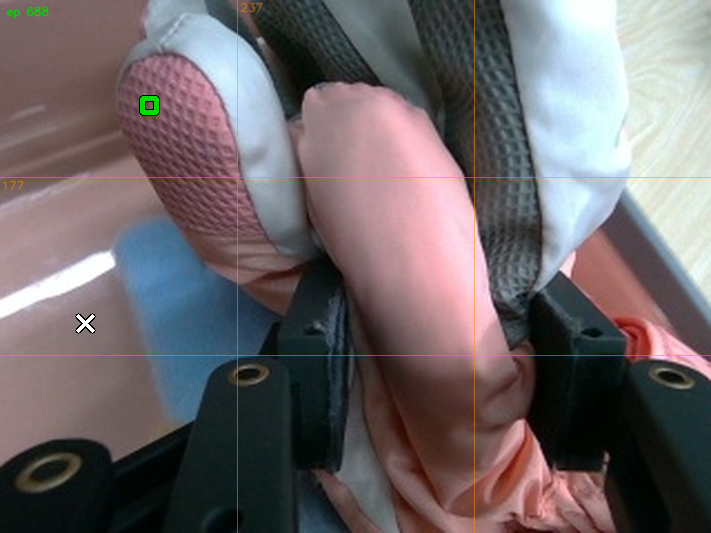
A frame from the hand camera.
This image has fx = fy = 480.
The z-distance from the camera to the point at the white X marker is 15 centimeters.
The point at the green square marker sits 7 centimeters from the camera.
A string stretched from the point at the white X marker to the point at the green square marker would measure 11 centimeters.
